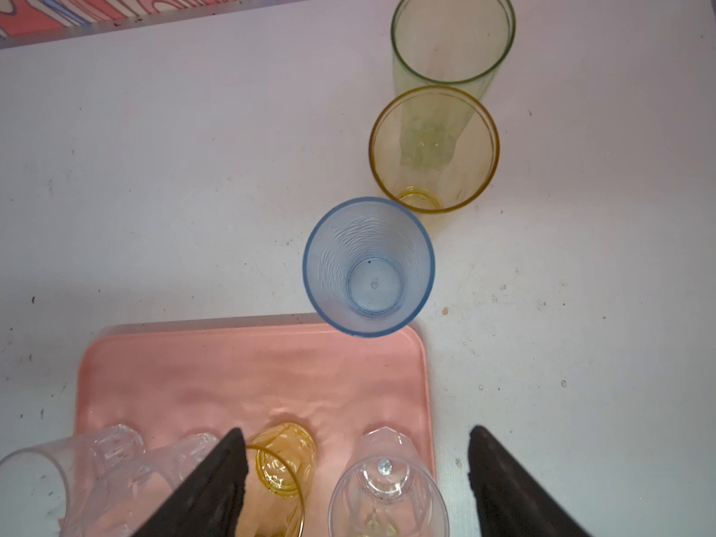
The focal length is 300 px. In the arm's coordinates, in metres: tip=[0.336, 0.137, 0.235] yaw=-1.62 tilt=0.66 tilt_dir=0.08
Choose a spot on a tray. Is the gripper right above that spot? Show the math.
Tray: at (218, 376)
Going straight down, the gripper lands at: (376, 367)
Error right in the picture ≈ -0.173 m
Error up in the picture ≈ -0.012 m
Picture right, in the arm's axes = (cos(yaw), sin(yaw)) = (cos(-1.62), sin(-1.62)) = (-0.049, -0.999)
Picture up, in the arm's axes = (-sin(yaw), cos(yaw)) = (0.999, -0.049)
Move = error right × picture right + error up × picture up = -0.173 × (-0.049, -0.999) + (-0.012) × (0.999, -0.049) = (-0.004, 0.173) m
Goal = tip + move = (0.336, 0.137) + (-0.004, 0.173) = (0.332, 0.310) m
Distance to move = √((-0.004)² + 0.173²) = 0.173 m
Lined up (within 0.02 m)? 0.173 ≥ 0.02, so no
